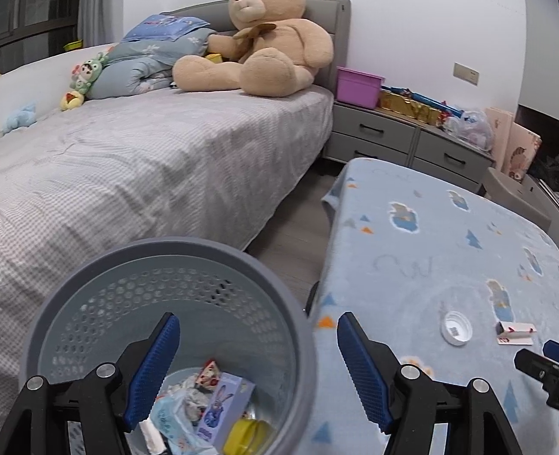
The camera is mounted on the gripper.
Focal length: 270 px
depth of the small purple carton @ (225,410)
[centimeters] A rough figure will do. 29 centimeters
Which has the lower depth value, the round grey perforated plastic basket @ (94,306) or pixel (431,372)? Pixel (431,372)
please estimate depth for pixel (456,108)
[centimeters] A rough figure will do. 120 centimeters
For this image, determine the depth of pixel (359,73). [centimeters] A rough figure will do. 111 centimeters
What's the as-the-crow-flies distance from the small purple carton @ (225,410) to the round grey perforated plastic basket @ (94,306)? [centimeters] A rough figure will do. 22 centimeters
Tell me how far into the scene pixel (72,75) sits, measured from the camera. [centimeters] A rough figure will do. 110 centimeters
